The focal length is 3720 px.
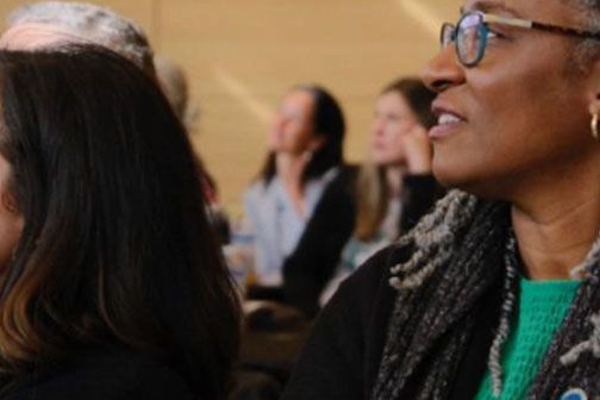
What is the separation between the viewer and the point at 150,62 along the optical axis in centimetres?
696

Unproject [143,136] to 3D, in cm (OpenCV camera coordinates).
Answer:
(-18, -7, 426)

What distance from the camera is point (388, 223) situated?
1535 cm

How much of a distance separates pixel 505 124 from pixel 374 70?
13.9m

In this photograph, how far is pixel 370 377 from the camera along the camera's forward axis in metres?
4.17

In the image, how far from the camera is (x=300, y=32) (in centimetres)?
1813

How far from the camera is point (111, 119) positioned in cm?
425

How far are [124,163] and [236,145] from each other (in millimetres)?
14042

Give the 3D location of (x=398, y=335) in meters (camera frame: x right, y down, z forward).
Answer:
(0.11, 0.15, 4.18)

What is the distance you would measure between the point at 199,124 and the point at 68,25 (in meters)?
10.8

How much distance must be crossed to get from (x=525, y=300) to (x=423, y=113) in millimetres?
10618

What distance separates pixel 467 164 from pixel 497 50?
0.14 meters

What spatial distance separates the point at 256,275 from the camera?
16.2m

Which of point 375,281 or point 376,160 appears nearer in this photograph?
point 375,281

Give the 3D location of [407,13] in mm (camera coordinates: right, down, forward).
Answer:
(519, -897, 17945)

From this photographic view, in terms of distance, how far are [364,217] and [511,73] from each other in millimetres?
11540

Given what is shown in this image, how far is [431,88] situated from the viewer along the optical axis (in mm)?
4238

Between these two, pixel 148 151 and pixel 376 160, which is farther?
pixel 376 160

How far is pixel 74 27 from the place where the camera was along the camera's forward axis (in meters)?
7.26

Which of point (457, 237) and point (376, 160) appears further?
point (376, 160)

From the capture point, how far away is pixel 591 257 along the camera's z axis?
13.2 feet
